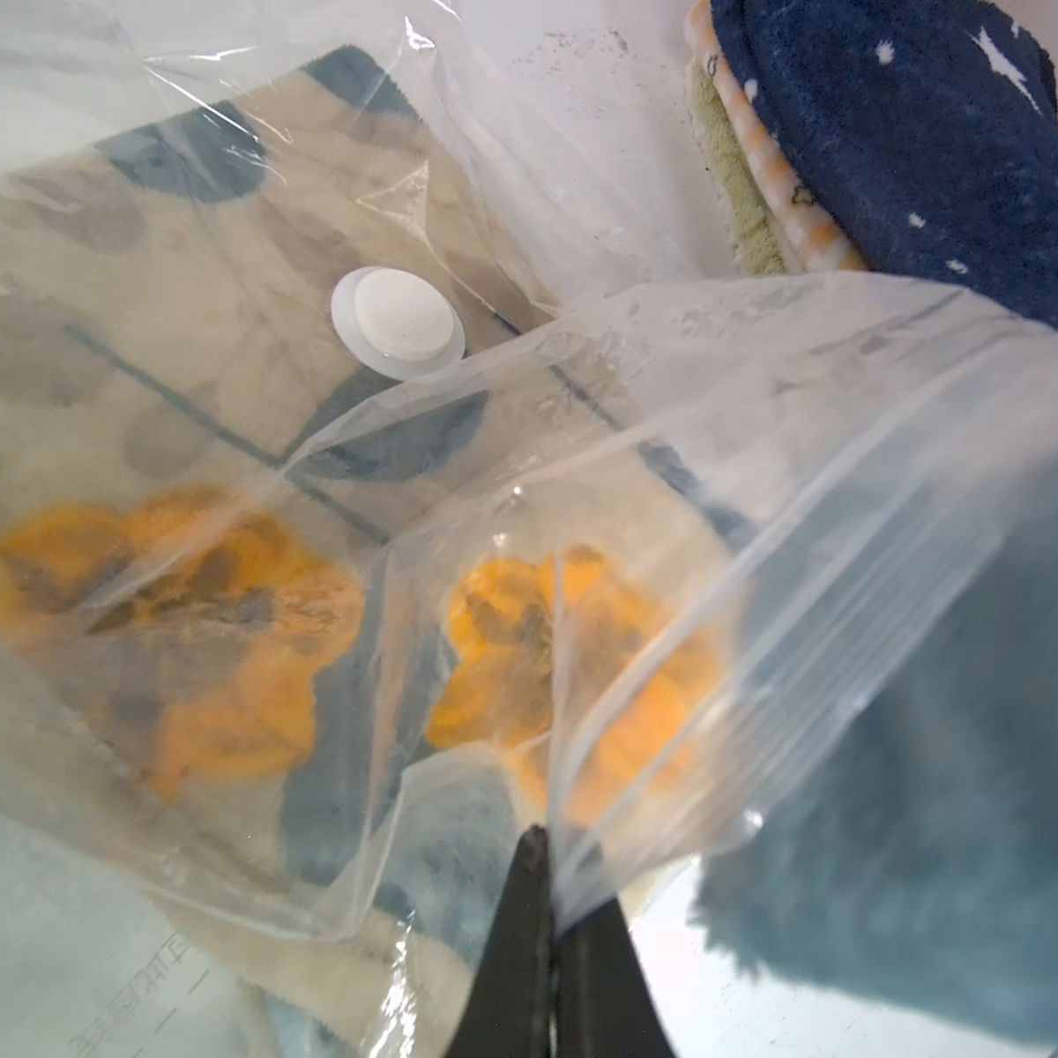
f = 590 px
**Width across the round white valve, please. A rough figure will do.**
5 centimetres

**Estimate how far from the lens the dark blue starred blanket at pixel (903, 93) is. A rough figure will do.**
33 centimetres

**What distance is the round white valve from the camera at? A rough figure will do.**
25 centimetres

